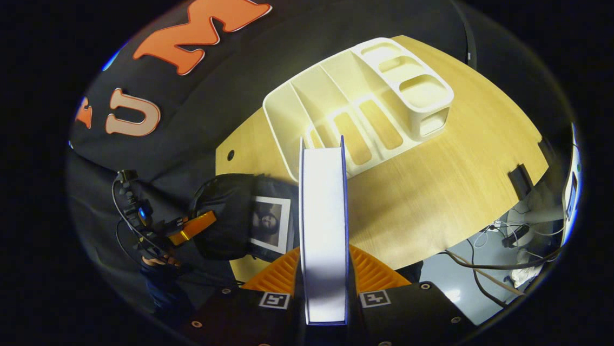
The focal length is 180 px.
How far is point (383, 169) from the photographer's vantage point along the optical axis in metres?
0.34

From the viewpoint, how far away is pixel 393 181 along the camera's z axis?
324 mm

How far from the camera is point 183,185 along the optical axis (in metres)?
0.73

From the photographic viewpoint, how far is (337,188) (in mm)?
123

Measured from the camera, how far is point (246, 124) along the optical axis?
702 mm

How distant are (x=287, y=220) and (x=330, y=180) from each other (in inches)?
12.01

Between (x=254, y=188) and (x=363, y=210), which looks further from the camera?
(x=254, y=188)

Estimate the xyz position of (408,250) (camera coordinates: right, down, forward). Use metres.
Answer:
(0.195, 0.172, 0.265)

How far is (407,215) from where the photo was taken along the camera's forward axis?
289 millimetres

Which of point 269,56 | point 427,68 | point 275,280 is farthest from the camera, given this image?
point 269,56

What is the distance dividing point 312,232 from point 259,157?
0.51m

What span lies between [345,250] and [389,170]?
0.905 feet

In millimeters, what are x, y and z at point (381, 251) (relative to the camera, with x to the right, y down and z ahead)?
(147, 179, 296)

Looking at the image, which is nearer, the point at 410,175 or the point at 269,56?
the point at 410,175

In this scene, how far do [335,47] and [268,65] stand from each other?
0.779 feet

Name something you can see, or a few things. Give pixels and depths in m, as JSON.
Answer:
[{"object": "white bookshelf", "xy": [351, 113], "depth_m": 0.415}, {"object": "book", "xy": [322, 222], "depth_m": 0.117}]

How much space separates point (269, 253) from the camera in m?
0.41

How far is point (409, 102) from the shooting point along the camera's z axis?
214 millimetres
